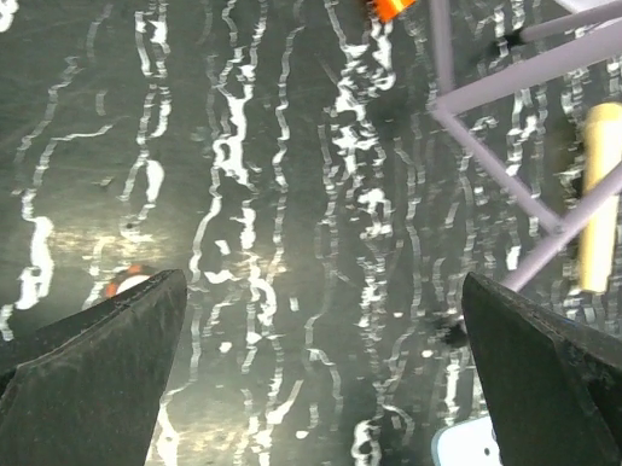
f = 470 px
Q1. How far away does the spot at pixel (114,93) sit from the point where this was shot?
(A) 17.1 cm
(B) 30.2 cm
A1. (B)

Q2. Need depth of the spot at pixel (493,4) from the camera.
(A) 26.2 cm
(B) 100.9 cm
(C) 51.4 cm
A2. (C)

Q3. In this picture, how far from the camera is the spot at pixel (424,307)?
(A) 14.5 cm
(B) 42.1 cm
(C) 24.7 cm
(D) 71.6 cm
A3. (B)

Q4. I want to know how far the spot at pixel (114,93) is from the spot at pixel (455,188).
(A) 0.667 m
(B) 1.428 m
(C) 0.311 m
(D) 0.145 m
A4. (C)

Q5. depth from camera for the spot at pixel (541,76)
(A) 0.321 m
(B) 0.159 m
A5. (A)

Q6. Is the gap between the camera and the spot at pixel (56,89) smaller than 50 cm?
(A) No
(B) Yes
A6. (B)

